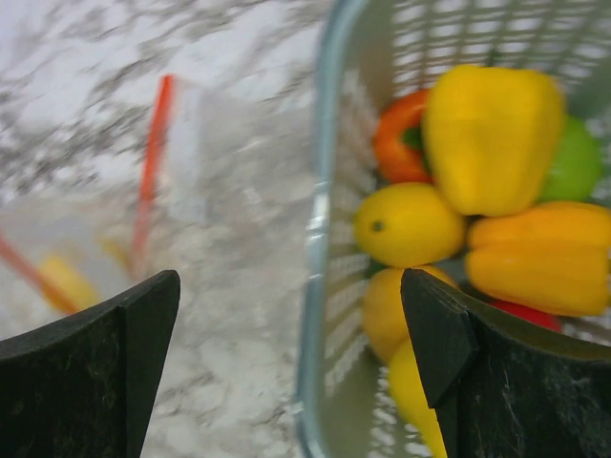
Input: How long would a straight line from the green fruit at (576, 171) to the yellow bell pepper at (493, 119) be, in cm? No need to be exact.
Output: 8 centimetres
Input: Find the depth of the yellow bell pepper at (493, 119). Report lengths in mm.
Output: 212 millimetres
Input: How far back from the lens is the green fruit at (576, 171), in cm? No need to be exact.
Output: 24 centimetres
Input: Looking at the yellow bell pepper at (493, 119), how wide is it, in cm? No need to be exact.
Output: 8 centimetres
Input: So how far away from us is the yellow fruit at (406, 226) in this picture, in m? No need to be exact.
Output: 0.24 metres
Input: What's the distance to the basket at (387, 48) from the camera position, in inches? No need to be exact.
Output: 9 inches
